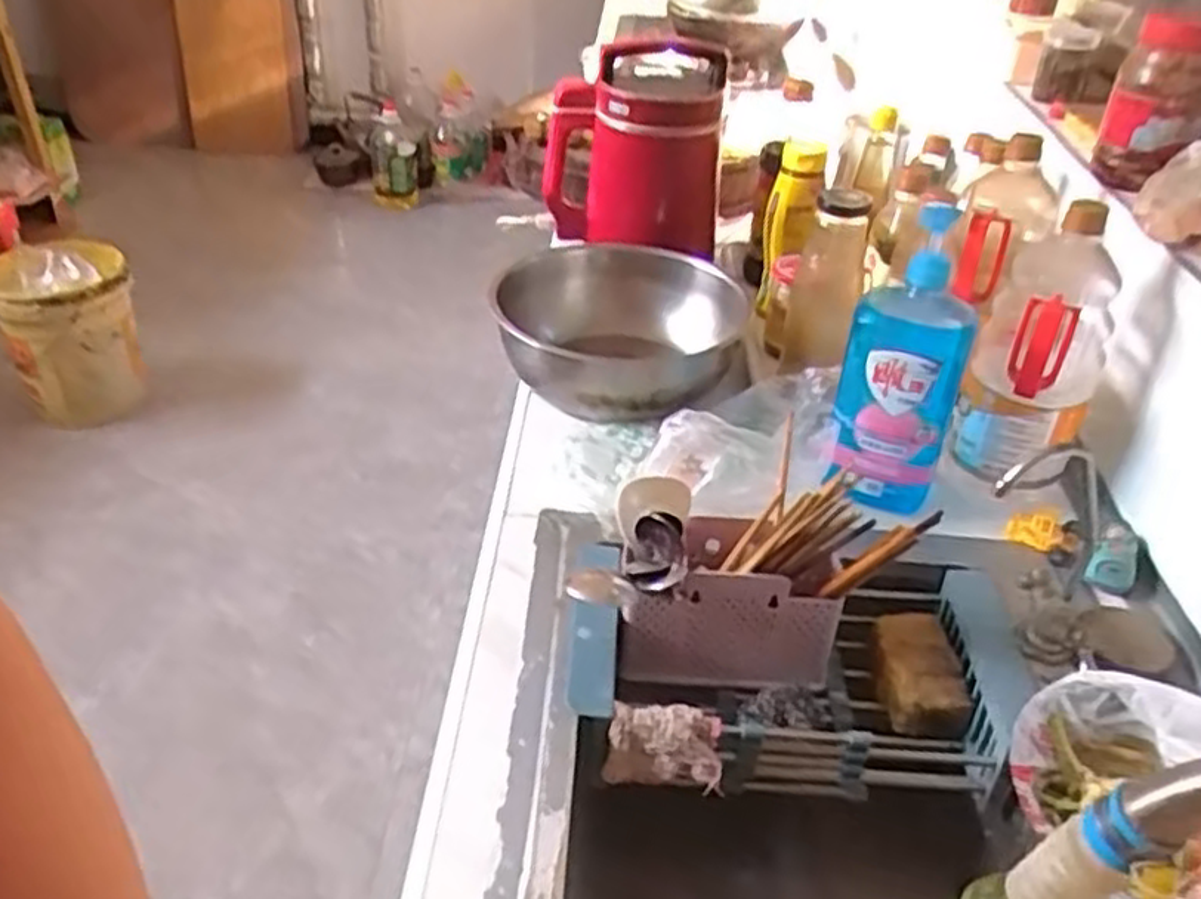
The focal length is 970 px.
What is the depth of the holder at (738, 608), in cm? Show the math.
Endpoints: (625, 613), (842, 613)
Physical span ≈ 19.3 cm
Apparent span = 842 - 625 = 217 px
Distance = focal length · physical span / apparent span = 970 · 19.3 / 217 = 86.3 cm
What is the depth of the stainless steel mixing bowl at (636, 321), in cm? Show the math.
Endpoints: (494, 315), (749, 315)
Physical span ≈ 30.3 cm
Apparent span = 749 - 494 = 255 px
Distance = focal length · physical span / apparent span = 970 · 30.3 / 255 = 115.3 cm
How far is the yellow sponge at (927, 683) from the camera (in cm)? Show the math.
Endpoints: (898, 613), (936, 739)
Physical span ≈ 11.6 cm
Apparent span = √((936 - 898)² + (739 - 613)²) = 132 px
Distance = focal length · physical span / apparent span = 970 · 11.6 / 132 = 85.2 cm
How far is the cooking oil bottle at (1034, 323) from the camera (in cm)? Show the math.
Endpoints: (1086, 199), (996, 481)
Physical span ≈ 28.3 cm
Apparent span = √((1086 - 996)² + (481 - 199)²) = 296 px
Distance = focal length · physical span / apparent span = 970 · 28.3 / 296 = 92.7 cm
